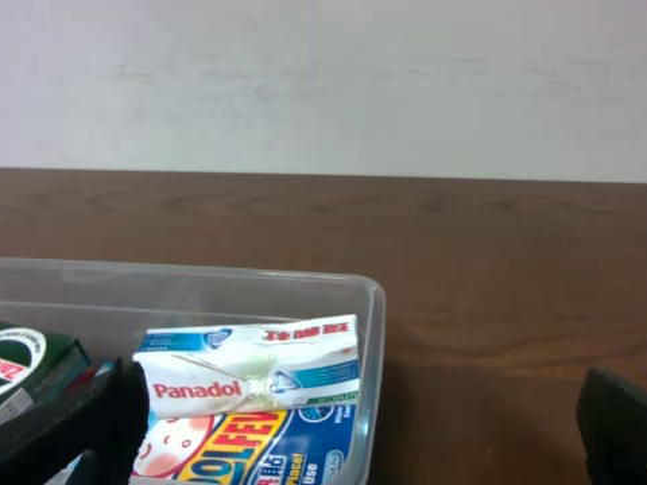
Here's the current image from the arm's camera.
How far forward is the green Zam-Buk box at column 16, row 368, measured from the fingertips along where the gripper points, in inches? 4.4
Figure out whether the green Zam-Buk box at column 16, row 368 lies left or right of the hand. left
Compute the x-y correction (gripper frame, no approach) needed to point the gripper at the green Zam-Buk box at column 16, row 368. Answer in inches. 7.4 to the left, 3.5 down
